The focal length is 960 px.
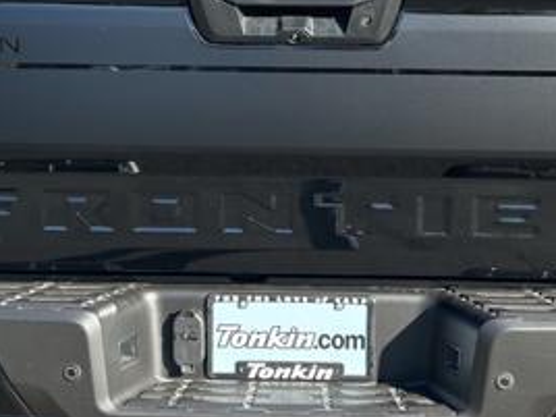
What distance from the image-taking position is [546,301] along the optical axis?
238 centimetres

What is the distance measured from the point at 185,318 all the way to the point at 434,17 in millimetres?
964

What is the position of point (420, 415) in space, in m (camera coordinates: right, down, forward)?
(0.34, 0.49, 2.31)

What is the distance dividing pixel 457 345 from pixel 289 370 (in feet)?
1.40

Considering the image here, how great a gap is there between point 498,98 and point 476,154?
14 cm

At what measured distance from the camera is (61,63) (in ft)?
7.39

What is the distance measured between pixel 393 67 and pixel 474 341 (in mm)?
671

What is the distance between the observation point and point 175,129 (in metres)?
2.28

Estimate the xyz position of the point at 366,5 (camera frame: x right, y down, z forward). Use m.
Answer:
(0.21, -0.48, 2.23)

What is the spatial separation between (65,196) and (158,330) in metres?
0.41

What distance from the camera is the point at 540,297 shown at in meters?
2.40

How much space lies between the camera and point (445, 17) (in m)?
2.23

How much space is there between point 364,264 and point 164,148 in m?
0.57

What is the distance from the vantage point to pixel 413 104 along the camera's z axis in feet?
7.38

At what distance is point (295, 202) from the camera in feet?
7.71

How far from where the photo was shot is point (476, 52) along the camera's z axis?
2233 mm

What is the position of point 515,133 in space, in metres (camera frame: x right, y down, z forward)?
(0.57, -0.18, 2.26)

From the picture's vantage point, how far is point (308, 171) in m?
2.32
